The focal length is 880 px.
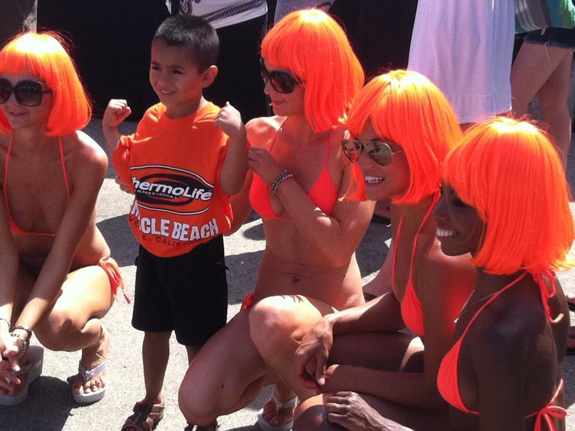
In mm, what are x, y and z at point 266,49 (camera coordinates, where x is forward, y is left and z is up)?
(2722, 66, 511)

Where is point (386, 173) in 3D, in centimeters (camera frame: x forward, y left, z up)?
(232, -26, 11)

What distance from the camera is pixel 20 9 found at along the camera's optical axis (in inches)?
189

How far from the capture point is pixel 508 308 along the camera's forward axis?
190 cm

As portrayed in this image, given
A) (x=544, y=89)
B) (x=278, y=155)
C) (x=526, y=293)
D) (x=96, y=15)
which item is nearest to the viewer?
(x=526, y=293)

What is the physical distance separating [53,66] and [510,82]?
2214mm

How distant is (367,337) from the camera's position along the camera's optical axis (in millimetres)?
2581

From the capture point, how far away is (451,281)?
2208 mm

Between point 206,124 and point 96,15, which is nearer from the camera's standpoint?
point 206,124

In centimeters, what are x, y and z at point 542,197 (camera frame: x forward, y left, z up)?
(188, -54, 4)

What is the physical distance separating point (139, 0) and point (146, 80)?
58 centimetres

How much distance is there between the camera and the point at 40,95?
2.86 m

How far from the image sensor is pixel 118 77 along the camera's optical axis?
20.9 ft

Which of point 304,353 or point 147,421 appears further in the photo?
point 147,421

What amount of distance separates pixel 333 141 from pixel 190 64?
1.68 ft

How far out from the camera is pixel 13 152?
2.99m

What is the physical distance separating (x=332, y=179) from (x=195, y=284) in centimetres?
57

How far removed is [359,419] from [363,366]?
41 cm

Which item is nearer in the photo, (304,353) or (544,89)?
(304,353)

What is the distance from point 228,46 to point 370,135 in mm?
2770

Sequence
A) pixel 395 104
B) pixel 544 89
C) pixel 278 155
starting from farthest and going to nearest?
1. pixel 544 89
2. pixel 278 155
3. pixel 395 104

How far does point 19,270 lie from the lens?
120 inches

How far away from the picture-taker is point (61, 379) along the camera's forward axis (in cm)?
326
